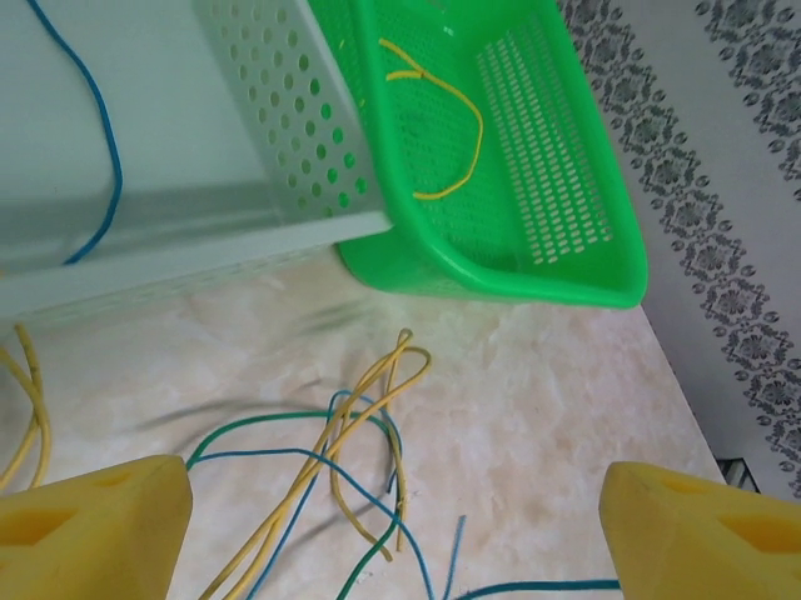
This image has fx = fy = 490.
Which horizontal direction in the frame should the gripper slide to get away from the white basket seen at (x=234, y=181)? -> Right
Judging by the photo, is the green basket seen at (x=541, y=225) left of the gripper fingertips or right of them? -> Right
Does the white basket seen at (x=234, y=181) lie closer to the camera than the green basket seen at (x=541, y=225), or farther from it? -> Closer
